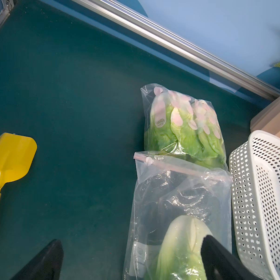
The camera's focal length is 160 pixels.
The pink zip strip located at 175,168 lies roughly 224 mm from the fingertips.
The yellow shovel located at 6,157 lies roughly 239 mm from the fingertips.
